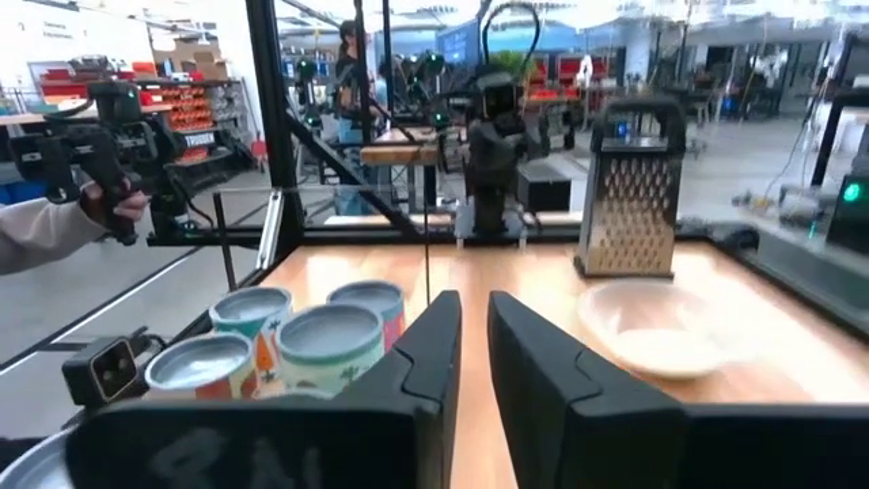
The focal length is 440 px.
How much should the hand move in the plane perpendicular to the gripper's axis to point right at the orange-patterned can at [200, 368]? Use a full sentence. The lateral and vertical move bringing the gripper in line with the orange-patterned can at [200, 368] is 159 millimetres left and 117 millimetres down.
How far left/right must the TCP travel to sit in line with the tall can at [254, 310]? Use a full sentence. Taken left-right from the claw, the tall can at [254, 310] is located 158 millimetres left.
how much further forward from fingertips to the orange-patterned can at [200, 368]
Use a full sentence. For the fingertips to be even with the orange-patterned can at [200, 368], the arm must advance 134 millimetres.
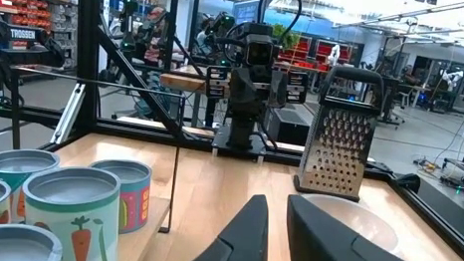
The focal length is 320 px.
How far left/right must the TCP travel to sit in line with the tall can at [73, 194]? Use a full sentence. Taken left-right from the claw, the tall can at [73, 194] is located 143 millimetres left.
how much further forward from fingertips to the tall can at [73, 194]
Use a full sentence. For the fingertips to be even with the tall can at [73, 194], the arm must advance 116 millimetres.
